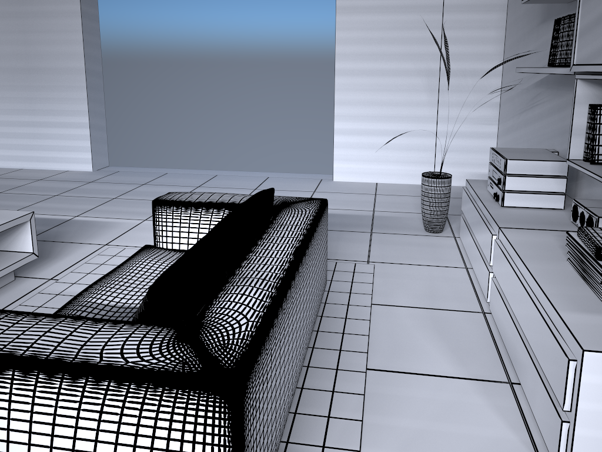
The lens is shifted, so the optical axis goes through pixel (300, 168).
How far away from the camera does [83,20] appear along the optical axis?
5796 mm

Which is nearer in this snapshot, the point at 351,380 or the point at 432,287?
the point at 351,380

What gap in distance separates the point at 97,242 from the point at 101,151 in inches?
114

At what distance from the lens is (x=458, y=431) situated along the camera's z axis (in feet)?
5.79

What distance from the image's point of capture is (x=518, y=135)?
174 inches

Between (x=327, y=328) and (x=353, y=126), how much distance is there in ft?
10.8

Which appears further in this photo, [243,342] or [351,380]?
[351,380]

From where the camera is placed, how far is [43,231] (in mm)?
3878

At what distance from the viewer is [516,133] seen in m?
4.51

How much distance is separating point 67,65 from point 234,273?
5080 millimetres

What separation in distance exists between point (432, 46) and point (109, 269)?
3720mm

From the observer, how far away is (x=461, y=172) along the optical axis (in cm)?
539

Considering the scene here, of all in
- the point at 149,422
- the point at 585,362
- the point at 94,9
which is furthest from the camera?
the point at 94,9

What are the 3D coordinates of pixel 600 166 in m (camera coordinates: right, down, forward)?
(1.29, -0.01, 2.24)

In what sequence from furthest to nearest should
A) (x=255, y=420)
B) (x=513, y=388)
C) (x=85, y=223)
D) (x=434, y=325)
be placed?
(x=85, y=223) > (x=434, y=325) > (x=513, y=388) > (x=255, y=420)

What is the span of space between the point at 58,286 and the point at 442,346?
2084 millimetres

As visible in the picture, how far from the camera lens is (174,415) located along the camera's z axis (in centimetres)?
115

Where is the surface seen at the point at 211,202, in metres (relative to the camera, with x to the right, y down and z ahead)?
(-0.45, 0.17, 2.60)

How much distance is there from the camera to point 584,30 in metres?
2.20

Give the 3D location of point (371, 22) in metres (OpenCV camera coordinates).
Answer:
(0.71, -1.48, 5.26)

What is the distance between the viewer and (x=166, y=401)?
1147mm

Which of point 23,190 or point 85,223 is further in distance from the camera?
point 23,190

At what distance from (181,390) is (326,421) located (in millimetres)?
855
